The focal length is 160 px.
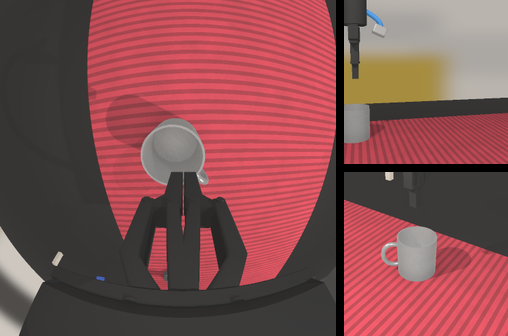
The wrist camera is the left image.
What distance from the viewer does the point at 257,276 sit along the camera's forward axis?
19.37 inches

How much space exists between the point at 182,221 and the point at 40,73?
5.595ft

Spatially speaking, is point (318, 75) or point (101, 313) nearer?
point (101, 313)

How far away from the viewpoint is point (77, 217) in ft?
5.052

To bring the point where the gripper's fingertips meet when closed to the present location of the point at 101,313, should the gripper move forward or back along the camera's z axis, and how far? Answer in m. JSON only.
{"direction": "back", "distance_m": 0.103}

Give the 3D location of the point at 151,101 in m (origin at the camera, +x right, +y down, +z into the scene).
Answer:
(-0.032, -0.121, 0.273)

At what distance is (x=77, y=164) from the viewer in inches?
50.27

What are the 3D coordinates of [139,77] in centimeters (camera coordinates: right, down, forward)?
(-5.6, -16.3, 25.7)

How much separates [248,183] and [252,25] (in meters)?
0.345

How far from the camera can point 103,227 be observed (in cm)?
155.0

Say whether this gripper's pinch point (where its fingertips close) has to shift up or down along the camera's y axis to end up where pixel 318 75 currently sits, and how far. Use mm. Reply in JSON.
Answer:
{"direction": "up", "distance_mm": 230}

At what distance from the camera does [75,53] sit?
904 millimetres

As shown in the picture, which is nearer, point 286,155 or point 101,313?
point 101,313

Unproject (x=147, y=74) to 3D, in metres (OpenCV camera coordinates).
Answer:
(-0.041, -0.168, 0.254)

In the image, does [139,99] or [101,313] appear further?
[139,99]

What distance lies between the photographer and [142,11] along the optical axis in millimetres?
200

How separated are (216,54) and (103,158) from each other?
0.305 m

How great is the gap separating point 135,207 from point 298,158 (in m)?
0.410

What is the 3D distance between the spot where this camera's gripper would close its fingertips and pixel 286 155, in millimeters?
296

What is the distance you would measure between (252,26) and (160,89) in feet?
0.761

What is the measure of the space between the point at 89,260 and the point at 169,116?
247.2cm

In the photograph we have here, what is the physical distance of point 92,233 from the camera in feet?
5.314

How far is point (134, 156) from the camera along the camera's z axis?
31.8 cm

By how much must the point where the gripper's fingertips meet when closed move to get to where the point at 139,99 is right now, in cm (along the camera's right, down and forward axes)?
(-6.8, -13.6, 14.0)

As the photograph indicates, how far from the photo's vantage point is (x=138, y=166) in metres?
0.326
